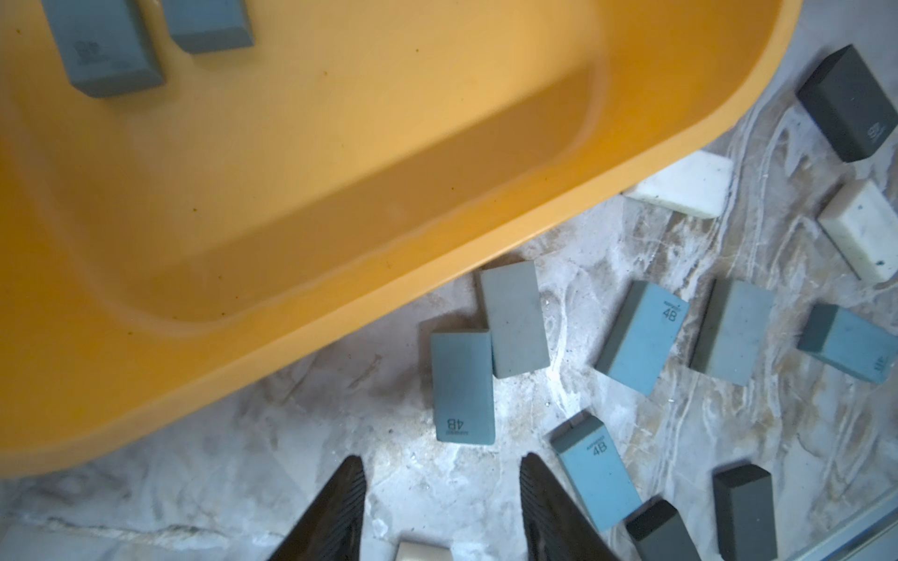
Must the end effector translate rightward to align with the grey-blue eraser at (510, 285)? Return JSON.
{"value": true}

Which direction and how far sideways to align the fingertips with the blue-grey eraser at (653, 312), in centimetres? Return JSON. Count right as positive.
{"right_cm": 9.3}

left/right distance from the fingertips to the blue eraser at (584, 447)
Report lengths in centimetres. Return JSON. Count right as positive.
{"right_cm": 6.3}

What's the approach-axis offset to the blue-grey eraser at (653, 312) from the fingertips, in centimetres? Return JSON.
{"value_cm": 5.9}

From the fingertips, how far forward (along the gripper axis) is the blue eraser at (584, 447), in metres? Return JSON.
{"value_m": 0.034}

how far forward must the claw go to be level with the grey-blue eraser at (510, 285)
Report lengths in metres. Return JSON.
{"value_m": 0.057}

